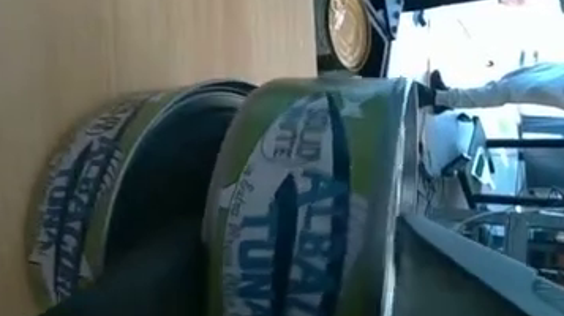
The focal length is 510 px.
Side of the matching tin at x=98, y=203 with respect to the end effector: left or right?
left
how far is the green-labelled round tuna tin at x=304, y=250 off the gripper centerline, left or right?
left by 0.3 cm
